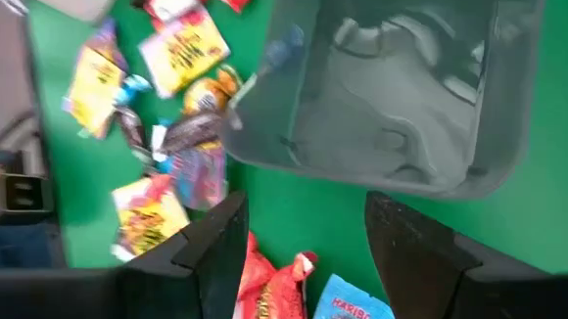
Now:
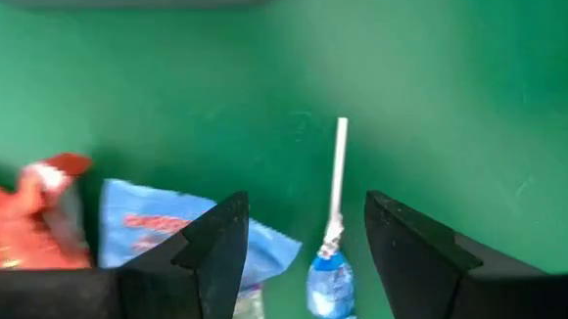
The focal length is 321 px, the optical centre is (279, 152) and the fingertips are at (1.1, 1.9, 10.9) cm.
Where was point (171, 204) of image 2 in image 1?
[363, 300]
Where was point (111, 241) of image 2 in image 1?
[321, 310]
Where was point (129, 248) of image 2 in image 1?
[330, 318]
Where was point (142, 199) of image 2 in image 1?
[348, 291]
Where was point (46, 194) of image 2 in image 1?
[304, 272]
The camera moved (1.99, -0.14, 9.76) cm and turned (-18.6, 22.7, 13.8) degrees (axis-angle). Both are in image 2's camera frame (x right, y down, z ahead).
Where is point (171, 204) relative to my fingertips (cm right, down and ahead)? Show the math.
Match in image 1: (363, 300)
Lens distortion: small
Corrected for the turn = (363, 300) rotated by (18.6, -22.7, -13.8) degrees = (250, 177)
Parallax in x = 250 - 171 = 79 px
Pixels from centre = 250 - 279 = -29 px
Depth = (focal length · move right - pixels from centre · move ahead) / parallax = (321 · 1.99 - (-29) · 9.76) / 79 = (638.79 - (-283.04)) / 79 = 921.83 / 79 = 11.7 cm
Right of the camera = (x - centre x) · depth / focal length = (171 - 279) · 11.7 / 321 = -3.9 cm
Down from the camera = (y - centre y) · depth / focal length = (204 - 152) · 11.7 / 321 = 1.9 cm
From the fingertips = (right, down, depth) - fingertips = (-3.9, 1.9, 11.7) - (1.1, 1.9, 10.9) = (-5.0, 0.0, 0.8) cm
Would closing now pinch that exact spot? maybe
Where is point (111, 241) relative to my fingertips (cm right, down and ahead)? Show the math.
Match in image 1: (321, 310)
Lens distortion: small
Corrected for the turn = (321, 310) rotated by (18.6, -22.7, -13.8) degrees = (216, 197)
Parallax in x = 216 - 111 = 105 px
Pixels from centre = 216 - 279 = -63 px
Depth = (focal length · move right - pixels from centre · move ahead) / parallax = (321 · 1.99 - (-63) · 9.76) / 105 = (638.79 - (-614.88)) / 105 = 1253.67 / 105 = 11.9 cm
Right of the camera = (x - centre x) · depth / focal length = (111 - 279) · 11.9 / 321 = -6.2 cm
Down from the camera = (y - centre y) · depth / focal length = (241 - 152) · 11.9 / 321 = 3.3 cm
From the fingertips = (right, down, depth) - fingertips = (-6.2, 3.3, 11.9) - (1.1, 1.9, 10.9) = (-7.3, 1.4, 1.0) cm
Would closing now pinch that exact spot? no
